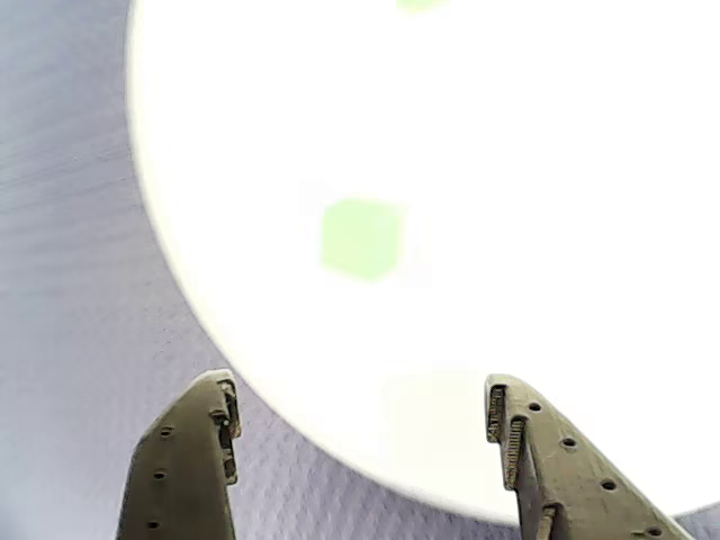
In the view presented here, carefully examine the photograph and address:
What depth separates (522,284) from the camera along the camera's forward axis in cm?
19.1

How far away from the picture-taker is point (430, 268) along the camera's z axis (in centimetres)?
20.4

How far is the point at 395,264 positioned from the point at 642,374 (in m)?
0.090

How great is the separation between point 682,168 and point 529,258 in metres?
0.057

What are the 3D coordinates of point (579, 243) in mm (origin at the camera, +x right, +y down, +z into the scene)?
(52, -7, 180)

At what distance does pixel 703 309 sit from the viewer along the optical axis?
165 millimetres

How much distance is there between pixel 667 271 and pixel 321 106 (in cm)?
12.5

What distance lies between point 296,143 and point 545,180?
0.085 metres

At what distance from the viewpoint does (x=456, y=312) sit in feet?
0.667

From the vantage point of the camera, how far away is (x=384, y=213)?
0.673 feet

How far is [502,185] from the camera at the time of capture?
18.6cm

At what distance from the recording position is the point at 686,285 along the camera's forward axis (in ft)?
0.546

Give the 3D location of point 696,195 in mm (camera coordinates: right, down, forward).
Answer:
(84, -20, 158)

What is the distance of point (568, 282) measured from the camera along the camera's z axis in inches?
7.26

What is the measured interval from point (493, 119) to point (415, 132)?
0.086 ft

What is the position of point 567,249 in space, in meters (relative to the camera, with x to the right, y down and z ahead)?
(0.049, -0.005, 0.182)

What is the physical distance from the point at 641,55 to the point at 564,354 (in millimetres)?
96

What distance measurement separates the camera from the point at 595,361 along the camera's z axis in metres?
0.186
